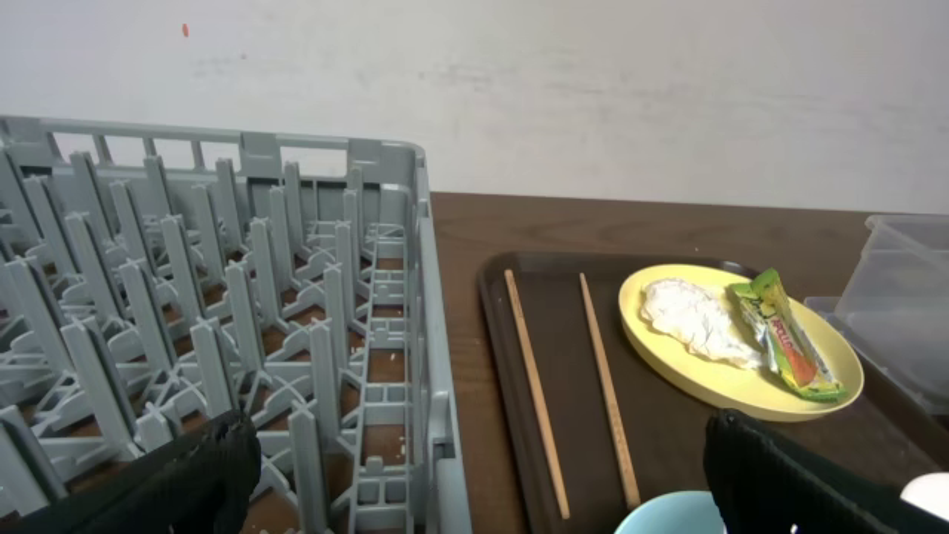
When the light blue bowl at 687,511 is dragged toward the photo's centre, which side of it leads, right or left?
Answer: left
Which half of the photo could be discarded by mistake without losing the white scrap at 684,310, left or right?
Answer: left
